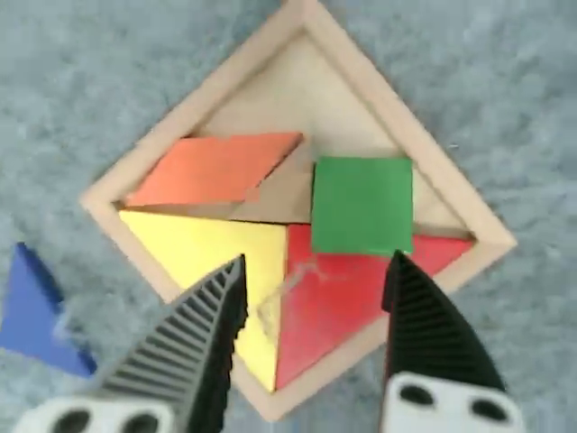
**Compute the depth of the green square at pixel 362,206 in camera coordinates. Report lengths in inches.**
5.9 in

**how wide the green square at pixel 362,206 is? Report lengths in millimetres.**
37 mm

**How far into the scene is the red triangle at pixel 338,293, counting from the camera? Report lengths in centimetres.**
15.8 cm

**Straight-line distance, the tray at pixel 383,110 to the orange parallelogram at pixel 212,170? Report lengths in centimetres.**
6.9 cm

